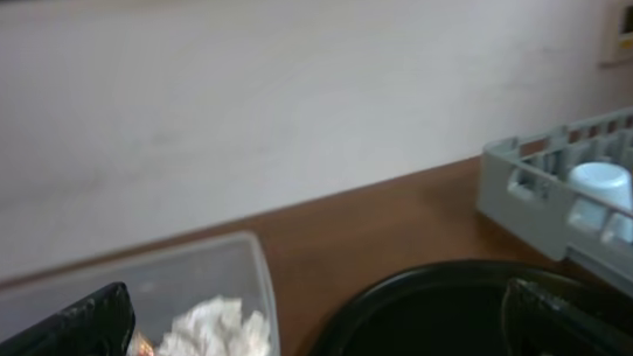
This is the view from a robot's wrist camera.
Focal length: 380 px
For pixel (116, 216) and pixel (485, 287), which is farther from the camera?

pixel (116, 216)

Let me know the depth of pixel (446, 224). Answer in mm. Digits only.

575

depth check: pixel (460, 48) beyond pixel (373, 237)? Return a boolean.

true

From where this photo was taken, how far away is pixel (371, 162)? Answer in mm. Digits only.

707

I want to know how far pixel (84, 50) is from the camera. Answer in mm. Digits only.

514

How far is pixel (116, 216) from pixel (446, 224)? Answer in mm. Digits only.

518

